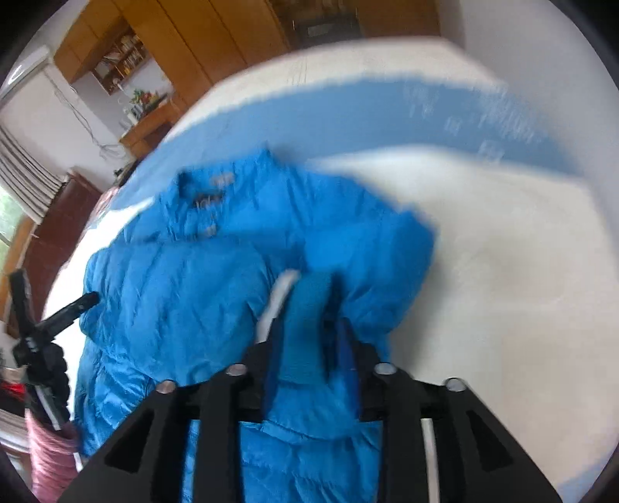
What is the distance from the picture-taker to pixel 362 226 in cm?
16.0

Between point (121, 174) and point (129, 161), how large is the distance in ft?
0.946

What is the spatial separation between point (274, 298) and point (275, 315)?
1.2 centimetres

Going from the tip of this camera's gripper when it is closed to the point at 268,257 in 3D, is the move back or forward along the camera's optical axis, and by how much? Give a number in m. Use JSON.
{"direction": "forward", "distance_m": 0.043}

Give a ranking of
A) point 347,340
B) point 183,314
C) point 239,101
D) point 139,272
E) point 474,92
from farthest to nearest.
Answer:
point 239,101
point 474,92
point 139,272
point 183,314
point 347,340

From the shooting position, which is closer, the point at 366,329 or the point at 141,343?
the point at 366,329

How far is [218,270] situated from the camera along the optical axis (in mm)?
172

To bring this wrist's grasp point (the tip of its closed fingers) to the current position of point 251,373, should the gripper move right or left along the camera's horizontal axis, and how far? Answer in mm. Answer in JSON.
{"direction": "left", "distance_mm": 22}

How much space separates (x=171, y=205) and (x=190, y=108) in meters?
2.125

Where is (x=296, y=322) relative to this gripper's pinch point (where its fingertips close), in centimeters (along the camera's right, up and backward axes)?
(-0.8, 0.3, 0.0)

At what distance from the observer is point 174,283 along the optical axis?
0.179 meters

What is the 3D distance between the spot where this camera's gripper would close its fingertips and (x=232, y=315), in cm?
5.4

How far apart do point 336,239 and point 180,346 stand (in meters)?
0.140

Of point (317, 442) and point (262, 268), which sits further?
point (262, 268)

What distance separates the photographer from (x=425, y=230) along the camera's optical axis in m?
0.146

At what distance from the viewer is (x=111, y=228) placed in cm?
40.2

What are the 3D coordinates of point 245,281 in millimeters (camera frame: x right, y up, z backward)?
(-45, -13, -161)

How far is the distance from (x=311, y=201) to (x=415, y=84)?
332mm

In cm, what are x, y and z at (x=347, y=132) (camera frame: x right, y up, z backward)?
(4.9, 16.7, -27.0)

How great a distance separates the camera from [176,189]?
29.1cm

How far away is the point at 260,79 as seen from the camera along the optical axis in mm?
556

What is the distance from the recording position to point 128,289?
0.203m

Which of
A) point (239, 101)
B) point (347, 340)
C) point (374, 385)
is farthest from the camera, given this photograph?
point (239, 101)

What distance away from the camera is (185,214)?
0.272 meters

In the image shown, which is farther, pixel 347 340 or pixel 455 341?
pixel 455 341

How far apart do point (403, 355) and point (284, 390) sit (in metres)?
0.079

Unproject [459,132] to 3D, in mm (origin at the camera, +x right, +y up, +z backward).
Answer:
(186, 161, -217)
